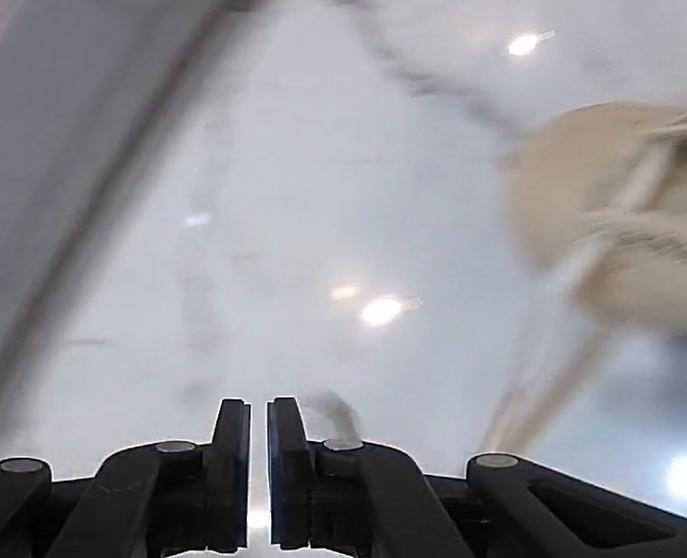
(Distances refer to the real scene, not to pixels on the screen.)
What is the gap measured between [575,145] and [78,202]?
1259 millimetres

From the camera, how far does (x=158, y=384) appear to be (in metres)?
0.458

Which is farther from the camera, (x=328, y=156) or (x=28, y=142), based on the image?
(x=28, y=142)

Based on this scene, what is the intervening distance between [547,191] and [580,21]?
15.9 cm

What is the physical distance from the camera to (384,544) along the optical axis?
0.263 feet

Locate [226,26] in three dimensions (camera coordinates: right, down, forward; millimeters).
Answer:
(-231, -512, 1354)

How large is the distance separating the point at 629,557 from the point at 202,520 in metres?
0.065

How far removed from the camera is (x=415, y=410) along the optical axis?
1.172 ft

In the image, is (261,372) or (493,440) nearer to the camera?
(493,440)

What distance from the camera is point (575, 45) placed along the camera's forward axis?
0.389 m

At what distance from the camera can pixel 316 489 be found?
112 millimetres

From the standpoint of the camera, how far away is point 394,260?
40.2 cm

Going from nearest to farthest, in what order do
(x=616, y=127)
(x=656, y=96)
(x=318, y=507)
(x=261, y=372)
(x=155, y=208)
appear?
1. (x=318, y=507)
2. (x=616, y=127)
3. (x=656, y=96)
4. (x=261, y=372)
5. (x=155, y=208)

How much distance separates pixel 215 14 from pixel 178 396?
3.756ft

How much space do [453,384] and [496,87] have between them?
18.1 centimetres

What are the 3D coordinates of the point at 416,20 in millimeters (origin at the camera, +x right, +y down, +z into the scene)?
(54, -179, 467)

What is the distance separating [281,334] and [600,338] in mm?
191

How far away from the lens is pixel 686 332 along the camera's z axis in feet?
0.971

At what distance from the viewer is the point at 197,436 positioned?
1.387 feet

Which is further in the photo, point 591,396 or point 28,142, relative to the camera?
point 28,142

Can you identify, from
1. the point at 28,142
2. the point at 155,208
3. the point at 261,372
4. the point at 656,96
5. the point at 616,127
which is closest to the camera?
the point at 616,127

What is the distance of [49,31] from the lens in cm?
130.9

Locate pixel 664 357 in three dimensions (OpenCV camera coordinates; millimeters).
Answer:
(148, 37, 299)
